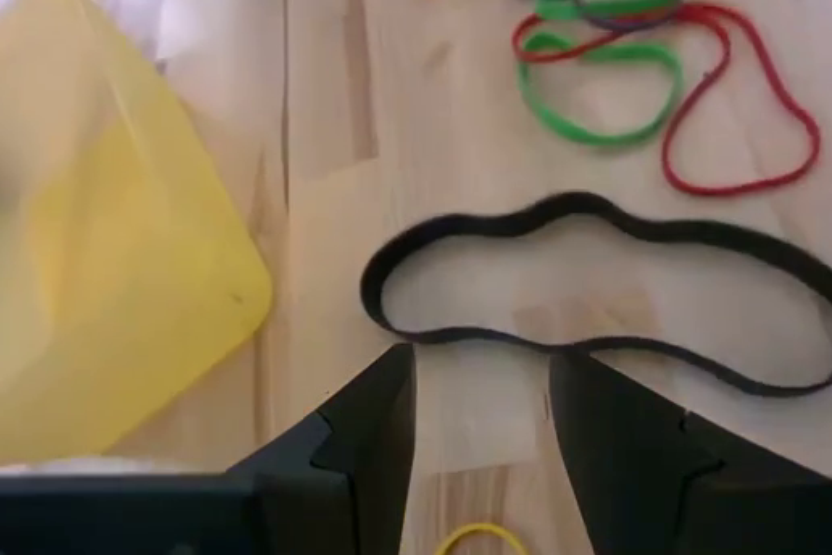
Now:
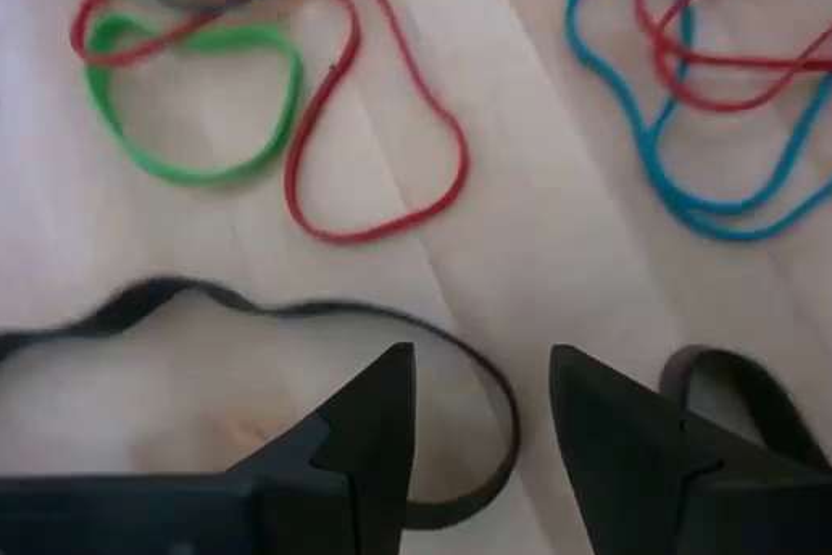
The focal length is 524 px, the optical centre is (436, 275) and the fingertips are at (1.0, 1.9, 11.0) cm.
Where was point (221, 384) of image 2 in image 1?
[592, 279]
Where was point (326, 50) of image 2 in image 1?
[701, 64]
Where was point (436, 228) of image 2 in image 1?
[784, 194]
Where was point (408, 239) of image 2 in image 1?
[759, 200]
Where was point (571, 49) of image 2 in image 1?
out of view
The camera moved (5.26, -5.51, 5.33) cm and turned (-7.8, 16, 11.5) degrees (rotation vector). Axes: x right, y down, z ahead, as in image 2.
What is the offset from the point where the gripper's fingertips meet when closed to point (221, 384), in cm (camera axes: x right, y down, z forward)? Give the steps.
In image 1: (592, 279)
Lens distortion: small
With the camera's turn undone = (592, 279) rotated by (7.8, -16, -11.5) degrees = (434, 193)
Parallax in x = 434 - 221 = 213 px
Pixels from centre = 434 - 436 = -2 px
Depth = (focal length * move right - pixels from centre * move ahead) / parallax = (524 * 5.26 - (-2) * 5.33) / 213 = (2756.24 - (-10.66)) / 213 = 2766.9 / 213 = 13.0 cm
Right of the camera = (x - centre x) * depth / focal length = (221 - 436) * 13.0 / 524 = -5.3 cm
Down from the camera = (y - centre y) * depth / focal length = (384 - 275) * 13.0 / 524 = 2.7 cm
From the fingertips = (right, down, depth) - fingertips = (-5.3, 2.7, 13.0) - (1.0, 1.9, 11.0) = (-6.3, 0.8, 2.0) cm
If I closed now, would that point be between the fingertips? no
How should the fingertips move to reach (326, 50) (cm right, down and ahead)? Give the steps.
In image 1: (701, 64)
Lens distortion: small
With the camera's turn undone = (701, 64) rotated by (7.8, -16, -11.5) degrees = (497, -36)
Parallax in x = 497 - 326 = 171 px
Pixels from centre = 497 - 436 = 61 px
Depth = (focal length * move right - pixels from centre * move ahead) / parallax = (524 * 5.26 - 61 * 5.33) / 171 = (2756.24 - 325.13) / 171 = 2431.11 / 171 = 14.2 cm
Right of the camera = (x - centre x) * depth / focal length = (326 - 436) * 14.2 / 524 = -3.0 cm
Down from the camera = (y - centre y) * depth / focal length = (50 - 275) * 14.2 / 524 = -6.1 cm
From the fingertips = (right, down, depth) - fingertips = (-3.0, -6.1, 14.2) - (1.0, 1.9, 11.0) = (-4.0, -8.0, 3.2) cm
If I closed now, would that point be between the fingertips? no
